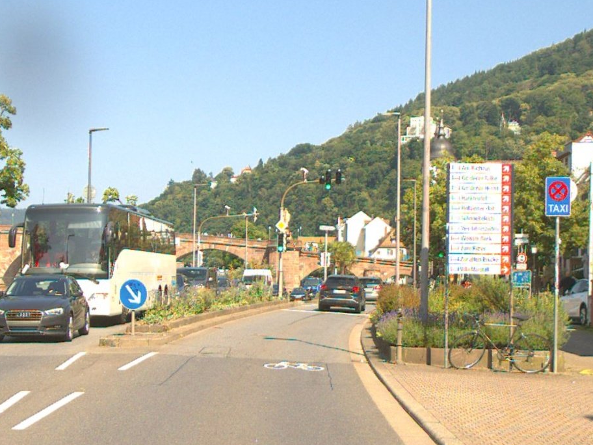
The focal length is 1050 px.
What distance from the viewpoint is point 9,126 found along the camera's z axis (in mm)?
36320

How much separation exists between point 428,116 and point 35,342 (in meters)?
9.27

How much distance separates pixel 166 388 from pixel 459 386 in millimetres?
3937

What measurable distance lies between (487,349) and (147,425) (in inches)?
364

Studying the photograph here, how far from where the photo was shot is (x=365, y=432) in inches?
404

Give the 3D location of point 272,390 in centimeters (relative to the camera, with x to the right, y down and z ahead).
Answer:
(-32, 208, 1363)

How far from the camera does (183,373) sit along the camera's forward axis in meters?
15.6

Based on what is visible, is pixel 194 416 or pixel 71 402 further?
pixel 71 402

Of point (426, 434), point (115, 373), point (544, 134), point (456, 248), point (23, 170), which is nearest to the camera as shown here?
point (426, 434)

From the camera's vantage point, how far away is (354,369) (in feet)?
55.6

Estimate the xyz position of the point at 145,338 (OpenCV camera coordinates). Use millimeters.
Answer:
(-2951, 2168, 20330)

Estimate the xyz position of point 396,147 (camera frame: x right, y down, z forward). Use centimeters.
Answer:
(357, -257, 3833)

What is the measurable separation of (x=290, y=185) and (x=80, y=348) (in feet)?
98.3

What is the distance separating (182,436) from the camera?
9.62 meters

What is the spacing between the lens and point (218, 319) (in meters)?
29.5

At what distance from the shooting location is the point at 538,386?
1461 centimetres

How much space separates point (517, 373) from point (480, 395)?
3.86m

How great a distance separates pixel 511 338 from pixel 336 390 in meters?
5.12

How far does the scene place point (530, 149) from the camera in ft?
224

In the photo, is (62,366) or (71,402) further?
(62,366)

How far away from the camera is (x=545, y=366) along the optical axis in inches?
706

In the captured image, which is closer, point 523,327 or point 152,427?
point 152,427

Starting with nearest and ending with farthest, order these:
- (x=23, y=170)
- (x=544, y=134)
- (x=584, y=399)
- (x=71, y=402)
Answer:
(x=71, y=402), (x=584, y=399), (x=23, y=170), (x=544, y=134)
